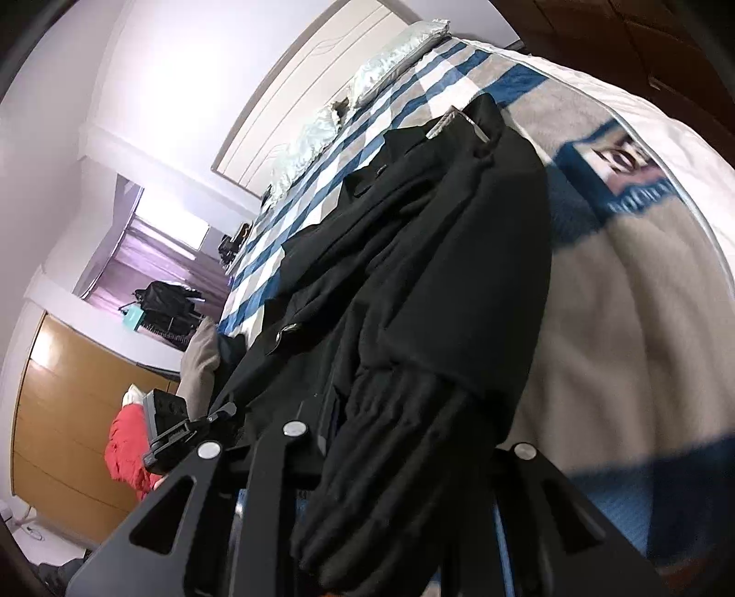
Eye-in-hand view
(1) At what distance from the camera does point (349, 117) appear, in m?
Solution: Approximately 1.29 meters
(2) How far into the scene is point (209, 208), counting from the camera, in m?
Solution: Approximately 2.12 meters
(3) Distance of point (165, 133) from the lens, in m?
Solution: Approximately 1.49 meters
